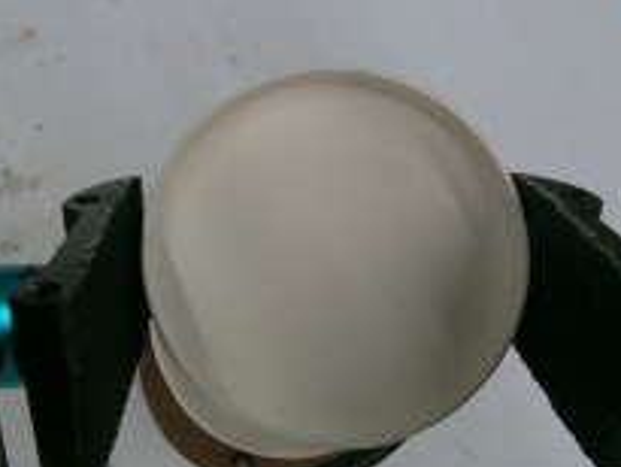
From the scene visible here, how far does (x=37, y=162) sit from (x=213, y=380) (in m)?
0.241

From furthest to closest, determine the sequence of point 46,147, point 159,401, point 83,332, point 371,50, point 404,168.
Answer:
point 371,50, point 46,147, point 159,401, point 404,168, point 83,332

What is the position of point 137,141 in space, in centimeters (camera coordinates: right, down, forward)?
(-8.1, -4.3, 30.6)

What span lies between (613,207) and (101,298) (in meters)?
0.297

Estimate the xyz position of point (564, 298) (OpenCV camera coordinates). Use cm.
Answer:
(3.5, 0.9, 9.2)

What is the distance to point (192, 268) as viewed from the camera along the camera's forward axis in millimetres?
94

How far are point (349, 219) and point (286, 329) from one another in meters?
0.018

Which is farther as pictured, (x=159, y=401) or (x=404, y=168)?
(x=159, y=401)

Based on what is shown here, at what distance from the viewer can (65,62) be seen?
1.026 feet

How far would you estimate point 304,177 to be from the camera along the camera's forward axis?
97 millimetres

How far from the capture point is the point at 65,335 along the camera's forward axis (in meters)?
0.073

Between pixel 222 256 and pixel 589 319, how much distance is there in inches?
1.96

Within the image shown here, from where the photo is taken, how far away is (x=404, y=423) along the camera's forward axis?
92mm

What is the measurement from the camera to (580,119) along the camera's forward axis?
336 mm

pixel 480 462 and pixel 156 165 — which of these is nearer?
pixel 480 462

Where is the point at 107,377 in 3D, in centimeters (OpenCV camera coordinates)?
(-2.7, 1.9, 8.5)

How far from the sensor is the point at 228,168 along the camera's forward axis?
0.316 feet

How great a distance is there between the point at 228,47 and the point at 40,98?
93 mm

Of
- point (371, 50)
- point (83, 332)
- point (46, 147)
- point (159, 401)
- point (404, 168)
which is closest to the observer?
point (83, 332)

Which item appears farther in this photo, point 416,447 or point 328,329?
point 416,447

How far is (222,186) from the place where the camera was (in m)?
0.096

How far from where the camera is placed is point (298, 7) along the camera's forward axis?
33.6 cm
